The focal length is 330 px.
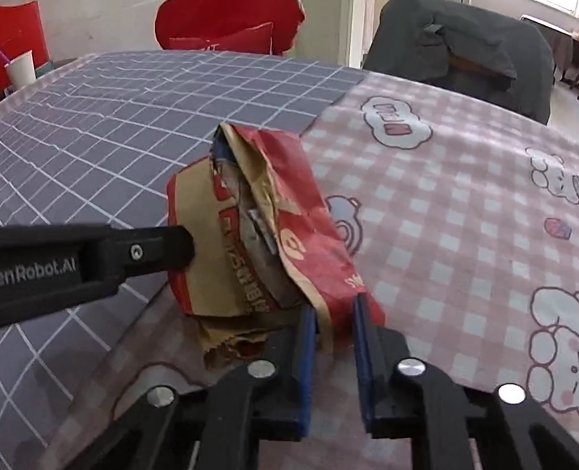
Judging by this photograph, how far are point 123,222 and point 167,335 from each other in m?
0.09

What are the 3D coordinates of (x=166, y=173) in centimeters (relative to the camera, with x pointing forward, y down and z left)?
(23.2, -4.5, 9.3)

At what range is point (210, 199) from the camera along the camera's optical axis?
0.14m

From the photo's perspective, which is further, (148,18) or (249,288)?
(148,18)

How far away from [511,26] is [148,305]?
0.96 meters

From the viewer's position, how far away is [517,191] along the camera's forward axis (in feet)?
0.66

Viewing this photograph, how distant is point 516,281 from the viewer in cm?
15.1

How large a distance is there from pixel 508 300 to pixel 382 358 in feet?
0.36

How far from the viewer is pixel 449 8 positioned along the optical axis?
2.114 ft

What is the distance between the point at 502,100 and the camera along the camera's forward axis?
0.66 metres

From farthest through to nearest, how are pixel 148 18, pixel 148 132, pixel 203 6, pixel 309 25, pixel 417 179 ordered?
pixel 309 25 > pixel 148 18 > pixel 203 6 > pixel 148 132 > pixel 417 179

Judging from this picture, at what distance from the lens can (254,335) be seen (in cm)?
12.4

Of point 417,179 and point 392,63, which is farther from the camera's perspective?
point 392,63

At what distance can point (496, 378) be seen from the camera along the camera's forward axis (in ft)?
0.39

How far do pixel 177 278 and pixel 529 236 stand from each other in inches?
8.19

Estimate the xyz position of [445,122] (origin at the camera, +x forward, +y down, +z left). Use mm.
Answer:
(271, -106, -145)

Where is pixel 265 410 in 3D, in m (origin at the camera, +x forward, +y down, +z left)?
(0.068, 0.041, 0.007)

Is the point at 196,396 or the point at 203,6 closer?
the point at 196,396

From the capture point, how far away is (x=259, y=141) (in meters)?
0.14

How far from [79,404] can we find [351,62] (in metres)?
2.23

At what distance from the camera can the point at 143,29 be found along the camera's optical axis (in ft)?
3.20

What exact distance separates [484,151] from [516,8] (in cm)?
457.1

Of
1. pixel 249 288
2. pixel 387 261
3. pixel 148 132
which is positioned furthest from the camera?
pixel 148 132
